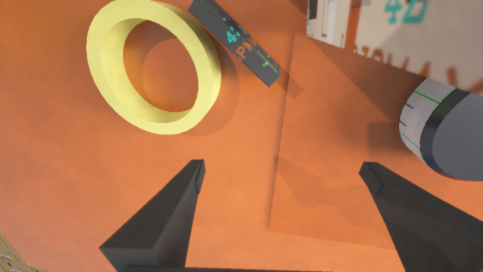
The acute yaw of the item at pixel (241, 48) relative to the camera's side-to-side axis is 41 degrees.
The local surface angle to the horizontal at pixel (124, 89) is 90 degrees.
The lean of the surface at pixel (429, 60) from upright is 0 degrees.
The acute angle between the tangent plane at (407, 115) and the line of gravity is 0 degrees.
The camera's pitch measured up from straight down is 31 degrees.
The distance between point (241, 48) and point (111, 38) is 10 cm.
